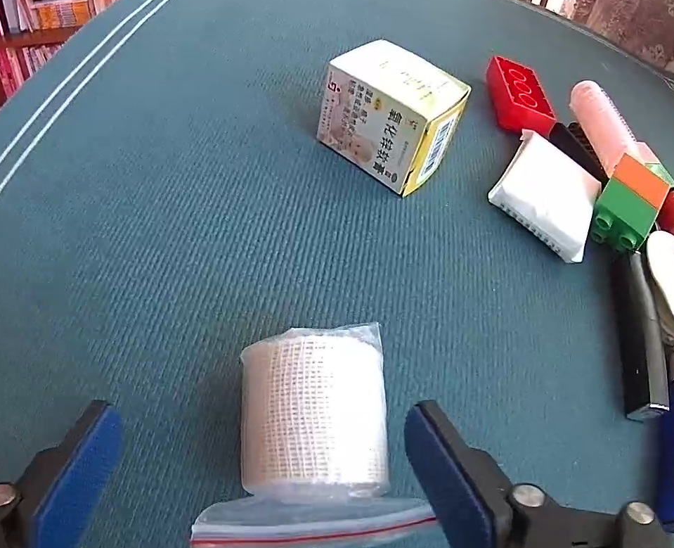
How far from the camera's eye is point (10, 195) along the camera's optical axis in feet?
0.513

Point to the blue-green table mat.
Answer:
(141, 244)

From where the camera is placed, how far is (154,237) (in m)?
0.156

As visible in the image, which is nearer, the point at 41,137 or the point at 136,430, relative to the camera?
the point at 136,430

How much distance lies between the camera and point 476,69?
0.926 ft

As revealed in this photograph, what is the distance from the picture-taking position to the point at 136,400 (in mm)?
119

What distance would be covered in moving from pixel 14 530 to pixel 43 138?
0.203m

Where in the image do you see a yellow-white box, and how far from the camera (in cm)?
[391,124], 17.4 cm

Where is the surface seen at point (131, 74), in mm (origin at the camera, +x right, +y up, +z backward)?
(-119, 124, -219)

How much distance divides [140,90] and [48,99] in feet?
0.198

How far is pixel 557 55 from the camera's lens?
34.5cm

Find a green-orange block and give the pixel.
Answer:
[630, 205]

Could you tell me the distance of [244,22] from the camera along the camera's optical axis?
0.888 ft

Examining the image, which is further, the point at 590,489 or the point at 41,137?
the point at 41,137

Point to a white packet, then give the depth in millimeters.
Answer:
(542,195), 188 millimeters

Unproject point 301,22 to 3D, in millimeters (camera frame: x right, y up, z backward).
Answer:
(-19, 186, -279)

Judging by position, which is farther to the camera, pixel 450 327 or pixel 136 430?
pixel 450 327

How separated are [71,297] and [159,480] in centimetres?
7.5

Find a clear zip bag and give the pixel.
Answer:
(313, 420)

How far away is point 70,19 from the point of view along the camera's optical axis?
42.94 inches

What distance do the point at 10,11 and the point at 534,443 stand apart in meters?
1.818

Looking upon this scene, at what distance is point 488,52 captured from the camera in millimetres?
305

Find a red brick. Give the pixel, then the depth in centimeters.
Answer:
(521, 93), 24.0 centimeters
